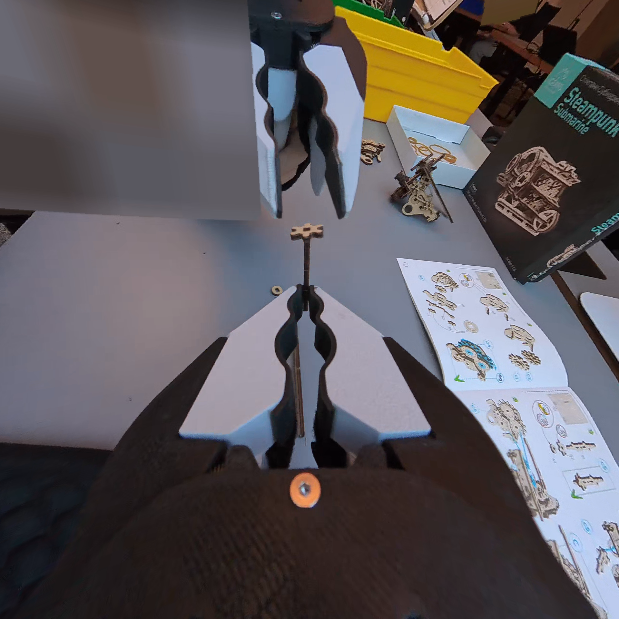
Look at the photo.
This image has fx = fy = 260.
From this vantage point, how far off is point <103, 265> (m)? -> Close to 0.211 m.
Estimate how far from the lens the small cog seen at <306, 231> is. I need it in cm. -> Around 12.8 cm.
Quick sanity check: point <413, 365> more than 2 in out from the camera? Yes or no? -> yes
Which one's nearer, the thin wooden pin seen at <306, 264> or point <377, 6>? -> The thin wooden pin seen at <306, 264>, it seems.
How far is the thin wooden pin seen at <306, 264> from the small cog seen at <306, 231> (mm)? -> approx 16 mm
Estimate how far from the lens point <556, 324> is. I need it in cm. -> 30.1 cm or so.
